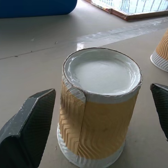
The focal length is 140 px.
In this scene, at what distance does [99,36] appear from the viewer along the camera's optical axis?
1.044ft

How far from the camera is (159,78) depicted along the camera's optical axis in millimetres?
211

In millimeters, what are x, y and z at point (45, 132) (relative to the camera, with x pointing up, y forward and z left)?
(-28, 79, 22)

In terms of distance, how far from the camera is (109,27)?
37.2cm

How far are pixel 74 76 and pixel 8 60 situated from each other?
17.0 cm

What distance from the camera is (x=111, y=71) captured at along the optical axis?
100 millimetres

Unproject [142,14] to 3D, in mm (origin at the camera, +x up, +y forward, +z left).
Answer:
(236, 452, -198)

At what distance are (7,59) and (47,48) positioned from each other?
2.70 inches

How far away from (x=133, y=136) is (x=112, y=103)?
2.78 inches

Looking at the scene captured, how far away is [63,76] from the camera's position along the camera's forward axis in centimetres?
9.2

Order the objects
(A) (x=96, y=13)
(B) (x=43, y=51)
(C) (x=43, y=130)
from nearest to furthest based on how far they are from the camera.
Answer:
(C) (x=43, y=130)
(B) (x=43, y=51)
(A) (x=96, y=13)

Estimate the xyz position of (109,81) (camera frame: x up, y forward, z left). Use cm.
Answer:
(0.2, 9.2, -1.7)

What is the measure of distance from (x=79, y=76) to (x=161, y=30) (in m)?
0.40

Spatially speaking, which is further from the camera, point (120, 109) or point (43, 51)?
point (43, 51)

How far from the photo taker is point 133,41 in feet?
1.02

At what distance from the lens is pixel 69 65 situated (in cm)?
9.9

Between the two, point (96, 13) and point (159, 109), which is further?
point (96, 13)

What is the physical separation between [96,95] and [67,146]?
56 millimetres

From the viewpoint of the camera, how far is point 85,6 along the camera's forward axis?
0.52 meters

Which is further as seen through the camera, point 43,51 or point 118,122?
point 43,51

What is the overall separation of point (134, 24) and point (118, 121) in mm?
401

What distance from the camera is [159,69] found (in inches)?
9.12

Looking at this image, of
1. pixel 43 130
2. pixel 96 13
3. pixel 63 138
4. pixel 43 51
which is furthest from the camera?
pixel 96 13
